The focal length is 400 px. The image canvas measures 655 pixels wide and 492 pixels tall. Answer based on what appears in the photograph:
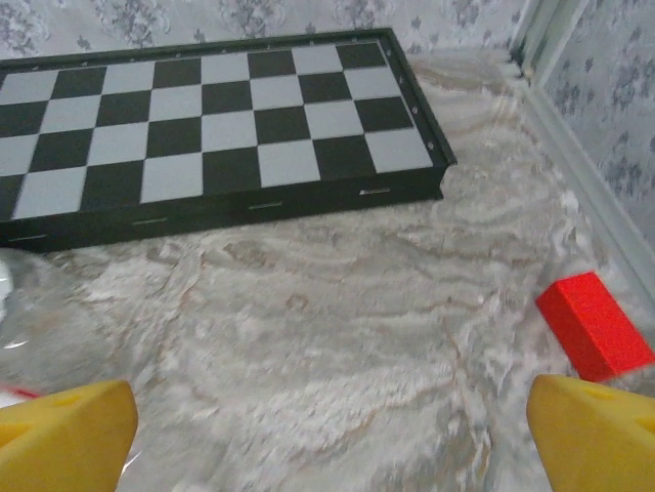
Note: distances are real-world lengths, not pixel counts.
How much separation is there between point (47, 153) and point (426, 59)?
1.198 ft

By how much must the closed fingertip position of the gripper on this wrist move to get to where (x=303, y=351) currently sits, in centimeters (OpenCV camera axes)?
(-1.7, 3.0, 15.6)

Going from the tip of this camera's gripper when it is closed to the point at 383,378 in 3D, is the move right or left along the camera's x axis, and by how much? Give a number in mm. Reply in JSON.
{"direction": "right", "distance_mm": 32}

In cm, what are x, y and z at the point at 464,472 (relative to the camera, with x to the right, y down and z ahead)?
(7.3, 12.2, 21.5)

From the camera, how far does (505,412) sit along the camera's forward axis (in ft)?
0.759

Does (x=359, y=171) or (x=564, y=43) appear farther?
(x=564, y=43)

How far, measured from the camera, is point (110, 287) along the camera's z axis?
0.271 m

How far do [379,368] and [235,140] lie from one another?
0.613 feet

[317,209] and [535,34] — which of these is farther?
[535,34]

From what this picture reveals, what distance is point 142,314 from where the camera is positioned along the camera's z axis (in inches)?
10.27

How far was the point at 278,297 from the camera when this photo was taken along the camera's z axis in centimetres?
26.9

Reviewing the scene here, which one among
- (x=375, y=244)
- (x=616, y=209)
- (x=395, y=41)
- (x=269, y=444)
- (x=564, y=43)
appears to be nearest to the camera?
(x=269, y=444)

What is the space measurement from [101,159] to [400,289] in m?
0.228

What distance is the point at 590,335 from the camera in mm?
229

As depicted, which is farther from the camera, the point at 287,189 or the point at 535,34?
the point at 535,34

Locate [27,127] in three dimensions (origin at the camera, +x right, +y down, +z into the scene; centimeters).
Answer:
(-22.6, -8.9, 29.7)

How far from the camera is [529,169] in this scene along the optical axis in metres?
0.337

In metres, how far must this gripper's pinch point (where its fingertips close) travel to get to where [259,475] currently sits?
0.152

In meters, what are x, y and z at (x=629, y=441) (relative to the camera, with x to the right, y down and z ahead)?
(0.049, 0.031, 0.064)

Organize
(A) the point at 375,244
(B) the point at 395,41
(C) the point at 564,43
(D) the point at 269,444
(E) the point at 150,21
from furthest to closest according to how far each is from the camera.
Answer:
(C) the point at 564,43, (E) the point at 150,21, (B) the point at 395,41, (A) the point at 375,244, (D) the point at 269,444

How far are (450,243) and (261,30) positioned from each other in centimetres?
30.2

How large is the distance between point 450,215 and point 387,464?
0.593 feet

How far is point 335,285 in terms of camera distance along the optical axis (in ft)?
0.902

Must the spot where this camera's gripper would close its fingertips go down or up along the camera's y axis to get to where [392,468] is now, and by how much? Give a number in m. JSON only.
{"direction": "down", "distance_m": 0.085}

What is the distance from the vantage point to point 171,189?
10.47 inches

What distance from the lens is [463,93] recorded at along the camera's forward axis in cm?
39.1

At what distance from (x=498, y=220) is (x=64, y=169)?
31.7 centimetres
